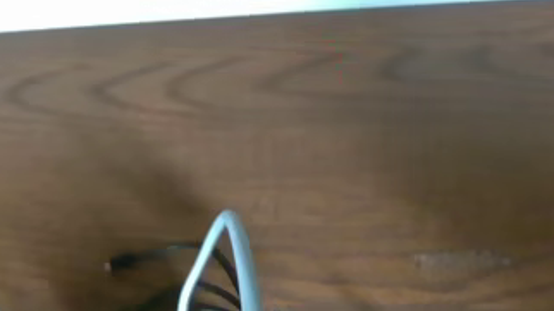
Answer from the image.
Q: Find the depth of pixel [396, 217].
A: About 53.4 centimeters
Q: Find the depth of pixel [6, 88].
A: About 66.7 centimeters
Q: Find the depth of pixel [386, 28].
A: About 64.7 centimeters
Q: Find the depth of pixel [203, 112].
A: About 61.8 centimeters
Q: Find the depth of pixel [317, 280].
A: About 51.1 centimeters
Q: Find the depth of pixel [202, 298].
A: About 51.3 centimeters
